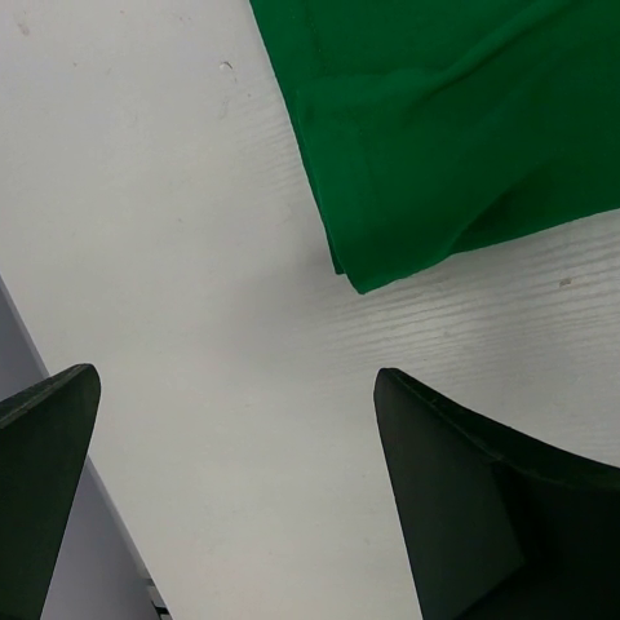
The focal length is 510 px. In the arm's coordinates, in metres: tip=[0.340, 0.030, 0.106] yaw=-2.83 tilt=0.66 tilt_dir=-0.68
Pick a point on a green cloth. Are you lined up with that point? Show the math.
Green cloth: pixel (461, 125)
Spot straight below the gripper: (321, 294)
Error right in the image ~ 0.051 m
Error up in the image ~ 0.071 m
Image right, in the arm's axes = (cos(yaw), sin(yaw)) = (cos(-2.83), sin(-2.83)) = (-0.952, -0.307)
Image up, in the arm's axes = (-sin(yaw), cos(yaw)) = (0.307, -0.952)
Move = error right * image right + error up * image up = 0.051 * (-0.952, -0.307) + 0.071 * (0.307, -0.952) = (-0.027, -0.083) m
Target = tip + move = (0.340, 0.030) + (-0.027, -0.083) = (0.313, -0.053) m
Length of the move = sqrt((-0.027)**2 + (-0.083)**2) = 0.087 m
Lined up (within 0.02 m)? 0.087 >= 0.02, so no
